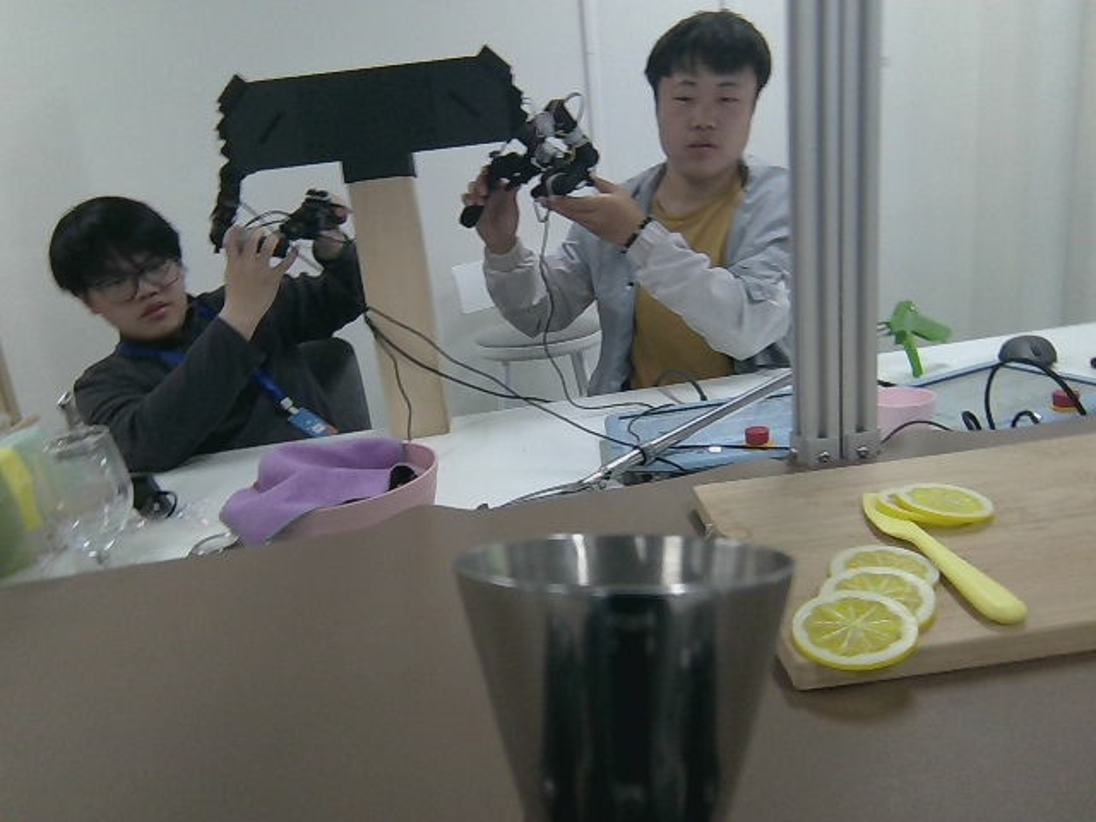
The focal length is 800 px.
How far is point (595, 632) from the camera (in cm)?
14.3
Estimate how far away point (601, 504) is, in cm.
64.7
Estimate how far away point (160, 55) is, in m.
2.255
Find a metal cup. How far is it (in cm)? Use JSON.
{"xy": [625, 646], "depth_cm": 14.3}
